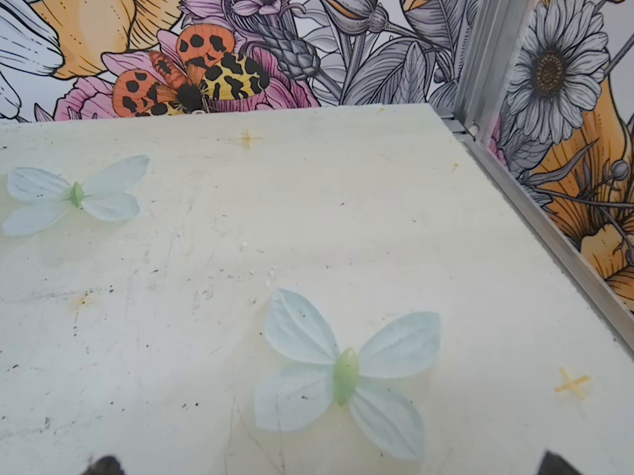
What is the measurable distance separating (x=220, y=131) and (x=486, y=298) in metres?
0.26

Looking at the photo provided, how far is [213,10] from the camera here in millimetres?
381

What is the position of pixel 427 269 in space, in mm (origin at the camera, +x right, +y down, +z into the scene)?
(74, 20, 272)

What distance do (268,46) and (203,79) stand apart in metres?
0.07

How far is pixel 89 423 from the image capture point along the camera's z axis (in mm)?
199

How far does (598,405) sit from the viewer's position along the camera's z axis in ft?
0.69

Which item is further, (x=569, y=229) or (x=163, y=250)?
(x=569, y=229)

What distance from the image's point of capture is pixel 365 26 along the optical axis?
1.344ft

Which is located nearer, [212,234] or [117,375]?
[117,375]

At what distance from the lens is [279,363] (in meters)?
0.22

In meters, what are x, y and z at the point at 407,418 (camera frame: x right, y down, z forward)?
(0.045, 0.084, 0.204)

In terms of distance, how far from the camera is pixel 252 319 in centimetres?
24.2

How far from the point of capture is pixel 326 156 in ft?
1.17

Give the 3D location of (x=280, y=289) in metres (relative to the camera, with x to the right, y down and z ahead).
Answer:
(-0.022, 0.030, 0.258)

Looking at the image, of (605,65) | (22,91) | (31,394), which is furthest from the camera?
(22,91)

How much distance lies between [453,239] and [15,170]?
1.122 feet

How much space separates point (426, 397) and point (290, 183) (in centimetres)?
18.5

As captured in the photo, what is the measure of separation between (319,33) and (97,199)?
0.25m

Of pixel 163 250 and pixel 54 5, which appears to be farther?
pixel 54 5

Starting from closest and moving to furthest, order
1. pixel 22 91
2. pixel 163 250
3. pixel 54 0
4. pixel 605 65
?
pixel 163 250
pixel 605 65
pixel 54 0
pixel 22 91

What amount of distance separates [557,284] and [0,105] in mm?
497

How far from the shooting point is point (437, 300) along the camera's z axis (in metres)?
0.26

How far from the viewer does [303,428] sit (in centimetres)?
19.9
